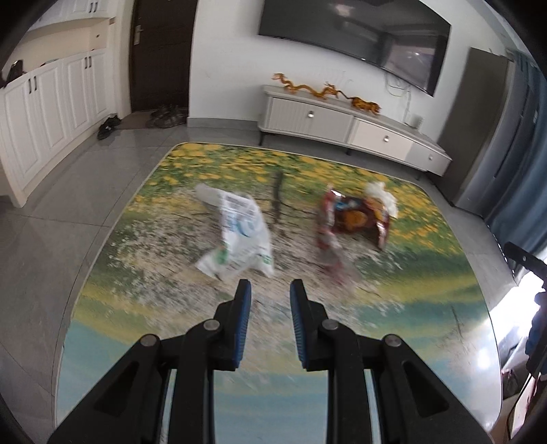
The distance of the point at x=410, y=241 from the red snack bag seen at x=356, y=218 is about 124 mm.
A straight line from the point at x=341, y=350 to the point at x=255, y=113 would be 1745 mm long.
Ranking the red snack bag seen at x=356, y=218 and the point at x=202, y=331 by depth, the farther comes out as the red snack bag seen at x=356, y=218.
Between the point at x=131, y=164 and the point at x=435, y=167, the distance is 2524 mm.
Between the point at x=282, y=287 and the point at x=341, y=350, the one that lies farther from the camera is the point at x=282, y=287.
